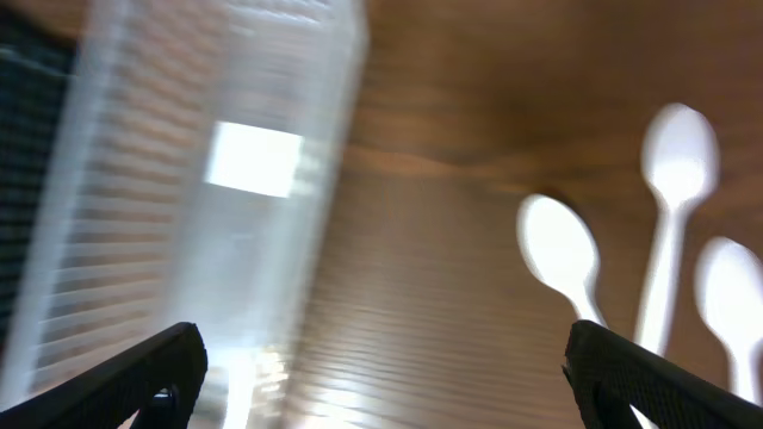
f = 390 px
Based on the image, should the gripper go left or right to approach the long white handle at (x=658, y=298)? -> right
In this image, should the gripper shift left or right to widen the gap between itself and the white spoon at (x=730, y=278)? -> left
